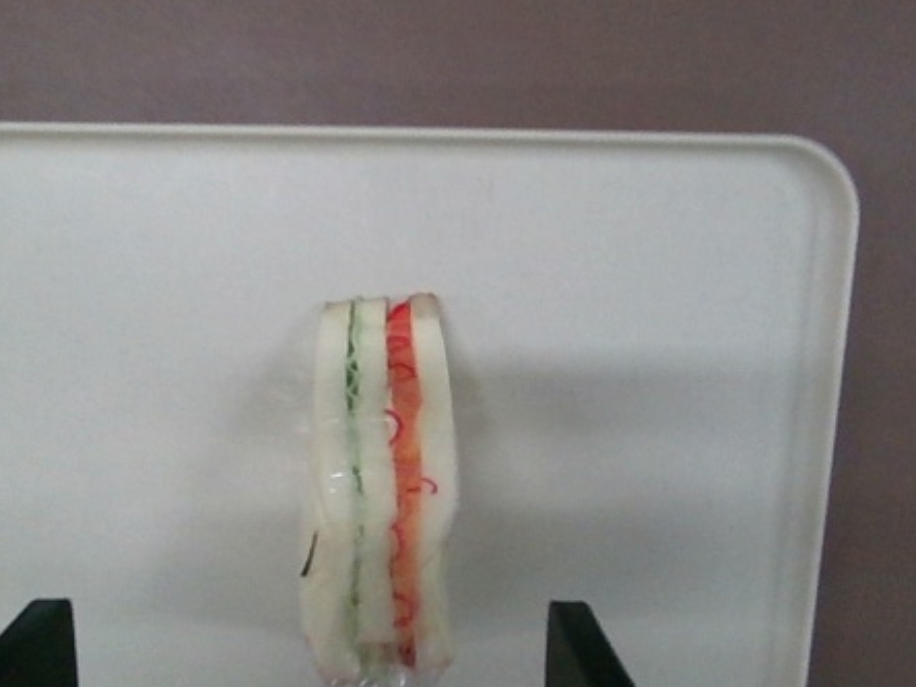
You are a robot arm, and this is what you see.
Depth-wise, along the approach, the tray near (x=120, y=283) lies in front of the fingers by 17.4 centimeters.
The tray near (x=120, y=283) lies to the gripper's left.
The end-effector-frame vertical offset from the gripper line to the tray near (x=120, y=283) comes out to 5.4 centimeters up.
